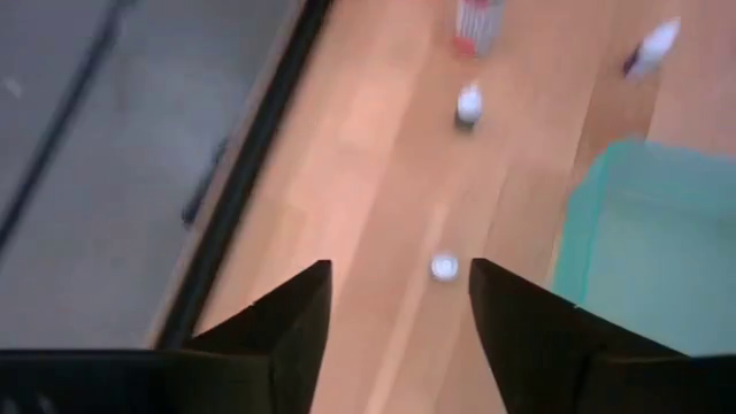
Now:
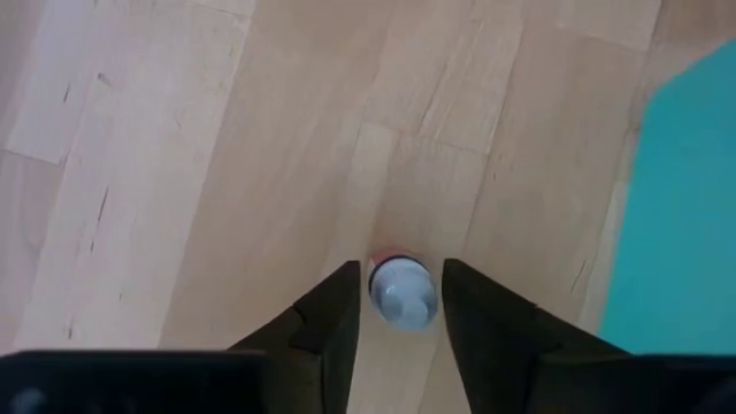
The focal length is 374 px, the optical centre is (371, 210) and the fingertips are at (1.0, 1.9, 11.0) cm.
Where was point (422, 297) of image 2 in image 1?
[455, 270]
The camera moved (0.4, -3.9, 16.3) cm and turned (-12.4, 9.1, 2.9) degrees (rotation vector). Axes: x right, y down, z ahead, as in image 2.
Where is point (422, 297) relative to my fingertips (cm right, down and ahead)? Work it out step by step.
Match in image 1: (455, 270)
Lens distortion: small
Corrected for the turn = (455, 270) rotated by (12.4, -9.1, -2.9) degrees = (394, 185)
Parallax in y = 185 − 297 = -112 px
Pixels from centre = 185 − 210 = -25 px
Depth = (focal length × move down − pixels from centre × move ahead) ÷ parallax = (374 × (-3.9) − (-25) × 16.3) ÷ (-112) = (-1458.6 − (-407.5)) ÷ (-112) = -1051.1 ÷ (-112) = 9.4 cm
Right of the camera = (x − centre x) × depth ÷ focal length = (422 − 371) × 9.4 ÷ 374 = 1.3 cm
Down from the camera = (y − centre y) × depth ÷ focal length = (297 − 210) × 9.4 ÷ 374 = 2.2 cm
From the fingertips = (right, down, depth) − fingertips = (1.3, 2.2, 9.4) − (1.0, 1.9, 11.0) = (0.3, 0.3, -1.6) cm
Would closing now pinch that exact spot? yes
